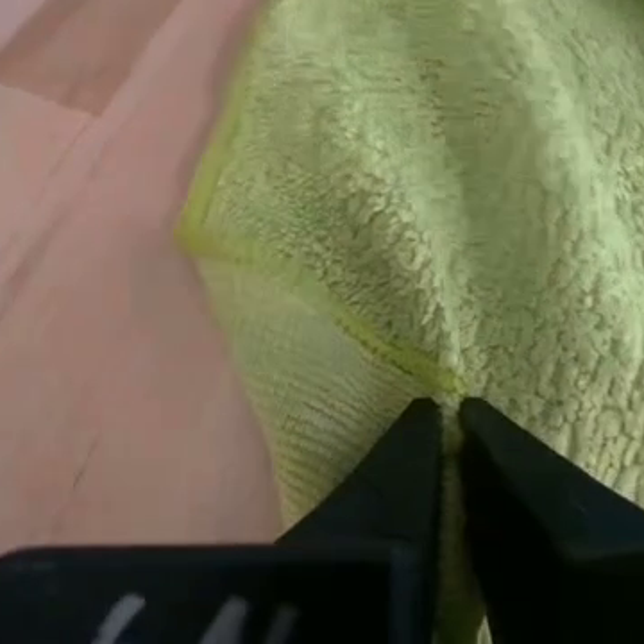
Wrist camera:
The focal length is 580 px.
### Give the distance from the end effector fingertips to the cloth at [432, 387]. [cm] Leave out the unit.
0.7

